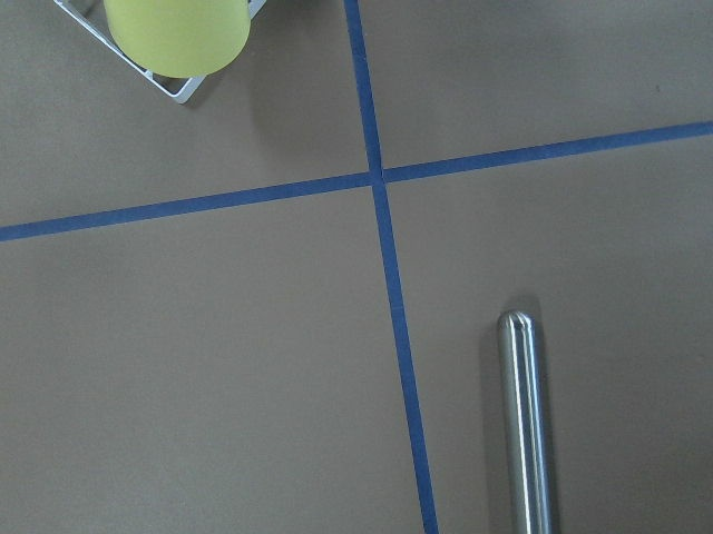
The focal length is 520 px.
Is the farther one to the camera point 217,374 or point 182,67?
point 217,374

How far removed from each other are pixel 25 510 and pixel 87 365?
11.2 cm

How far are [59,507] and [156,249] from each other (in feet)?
0.640

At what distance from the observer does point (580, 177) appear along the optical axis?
1.192ft

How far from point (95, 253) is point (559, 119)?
0.340 meters

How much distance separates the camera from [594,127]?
36.3 centimetres

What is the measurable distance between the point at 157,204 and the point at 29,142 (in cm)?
10.2

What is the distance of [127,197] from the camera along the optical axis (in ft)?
1.197

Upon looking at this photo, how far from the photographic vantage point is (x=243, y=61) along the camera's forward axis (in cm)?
36.5

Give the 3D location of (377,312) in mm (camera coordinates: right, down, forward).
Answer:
(14, 29, 363)

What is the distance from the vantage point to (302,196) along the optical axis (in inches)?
14.34

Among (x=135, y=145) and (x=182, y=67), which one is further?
(x=135, y=145)

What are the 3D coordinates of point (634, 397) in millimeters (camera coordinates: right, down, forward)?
(194, 89, 362)

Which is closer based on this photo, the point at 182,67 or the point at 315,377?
the point at 182,67

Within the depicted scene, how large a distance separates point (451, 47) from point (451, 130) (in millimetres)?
59

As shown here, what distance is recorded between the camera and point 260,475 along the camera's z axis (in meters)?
0.363

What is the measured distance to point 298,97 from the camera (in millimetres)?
365

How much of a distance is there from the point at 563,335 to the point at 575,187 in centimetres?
10.4

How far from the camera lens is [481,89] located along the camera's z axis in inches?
14.33

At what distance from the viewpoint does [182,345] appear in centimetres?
36.4

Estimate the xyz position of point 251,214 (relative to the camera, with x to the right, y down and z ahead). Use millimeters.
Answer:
(-74, -39, 364)
